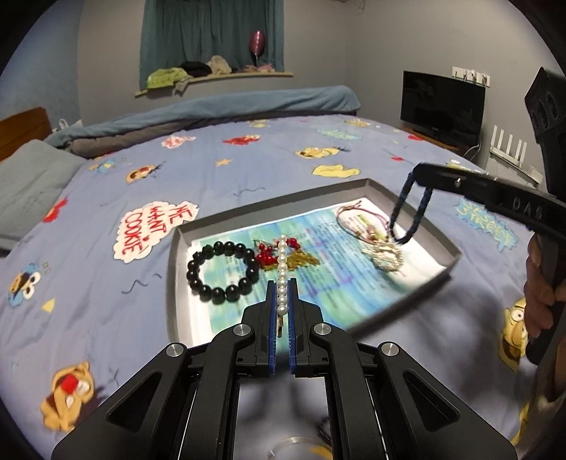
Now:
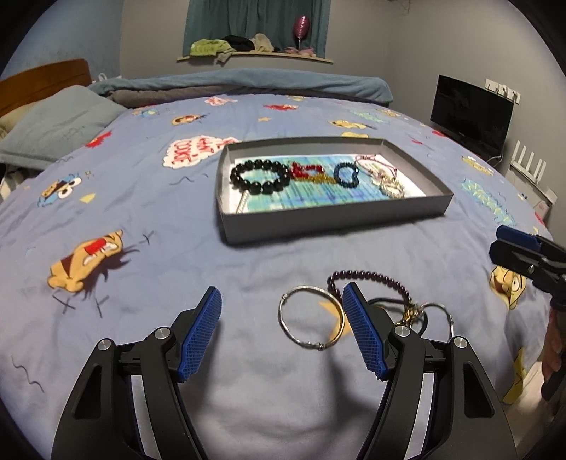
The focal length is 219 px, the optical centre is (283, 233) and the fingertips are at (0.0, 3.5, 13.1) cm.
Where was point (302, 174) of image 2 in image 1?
[273, 260]
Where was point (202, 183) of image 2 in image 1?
[156, 289]
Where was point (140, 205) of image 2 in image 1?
[99, 322]
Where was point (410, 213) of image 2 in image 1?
[413, 297]
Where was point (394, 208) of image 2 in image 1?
[396, 299]
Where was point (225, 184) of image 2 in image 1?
[180, 290]
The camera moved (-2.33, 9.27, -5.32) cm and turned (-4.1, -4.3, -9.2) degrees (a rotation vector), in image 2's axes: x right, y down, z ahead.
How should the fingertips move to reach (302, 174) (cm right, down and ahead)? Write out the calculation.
In image 1: (273, 260)
Lens distortion: small
Corrected for the turn = (273, 260) rotated by (4.1, 4.3, 9.2) degrees = (286, 244)
Shift in y = 244 - 174 = 70 px
Pixels from centre = 244 - 233 = 11 px
Depth = (focal length * move down - pixels from centre * move ahead) / shift = (219 * 9.27 - 11 * (-5.32)) / 70 = (2030.13 - (-58.52)) / 70 = 2088.65 / 70 = 29.8 cm
Right of the camera: about 2.8 cm
Down from the camera: about -8.3 cm
Offset = (right, down, depth) - fingertips = (2.8, -8.3, 29.8) - (0.0, 3.5, 13.1) = (2.8, -11.8, 16.7) cm
Would closing now pinch that exact spot? no
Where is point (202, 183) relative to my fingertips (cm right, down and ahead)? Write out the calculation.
In image 1: (156, 289)
Lens distortion: too large to triangulate
Depth: about 27.7 cm
Right of the camera: about -10.9 cm
Down from the camera: about -6.8 cm
Offset = (right, down, depth) - fingertips = (-10.9, -6.8, 27.7) - (0.0, 3.5, 13.1) = (-10.9, -10.3, 14.6) cm
Would closing now pinch that exact spot? no
